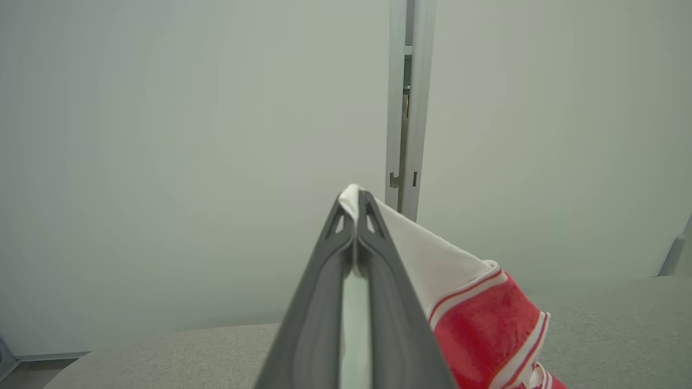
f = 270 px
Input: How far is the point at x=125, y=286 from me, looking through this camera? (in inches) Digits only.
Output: 23.7
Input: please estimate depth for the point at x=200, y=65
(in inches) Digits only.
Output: 18.3
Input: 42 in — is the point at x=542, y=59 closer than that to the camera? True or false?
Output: true
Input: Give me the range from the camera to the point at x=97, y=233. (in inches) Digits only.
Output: 21.7
